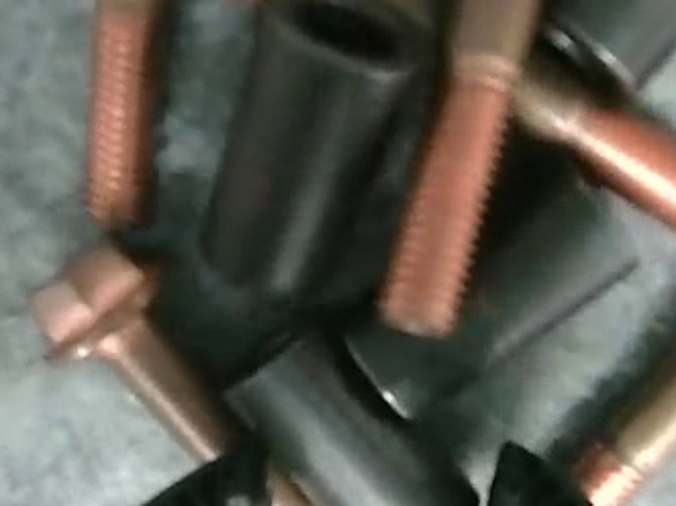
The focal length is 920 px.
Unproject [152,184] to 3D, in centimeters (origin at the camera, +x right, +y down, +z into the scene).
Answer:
(-2.3, -0.8, 11.3)

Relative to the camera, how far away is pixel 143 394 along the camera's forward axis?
0.379ft

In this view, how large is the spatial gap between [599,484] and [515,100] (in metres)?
0.049

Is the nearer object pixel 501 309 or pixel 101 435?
pixel 501 309

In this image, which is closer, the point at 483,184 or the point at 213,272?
the point at 483,184

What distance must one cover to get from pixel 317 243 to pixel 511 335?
2.5cm

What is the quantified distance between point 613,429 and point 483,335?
0.88 inches

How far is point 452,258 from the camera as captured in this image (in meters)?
0.097

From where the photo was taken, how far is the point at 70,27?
0.358 ft

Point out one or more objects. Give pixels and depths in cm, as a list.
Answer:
- dark sleeve (354, 472): 11.0 cm
- bolt (170, 376): 11.5 cm

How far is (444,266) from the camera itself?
0.317 ft

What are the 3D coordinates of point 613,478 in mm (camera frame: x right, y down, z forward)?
(34, 28, 111)

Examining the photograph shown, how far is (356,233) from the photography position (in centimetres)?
11.4

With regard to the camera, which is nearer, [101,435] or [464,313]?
[464,313]

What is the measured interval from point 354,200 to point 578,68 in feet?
0.091

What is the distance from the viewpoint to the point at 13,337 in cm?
12.2

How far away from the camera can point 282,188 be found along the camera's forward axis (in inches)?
3.84

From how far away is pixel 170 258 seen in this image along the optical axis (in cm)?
11.8
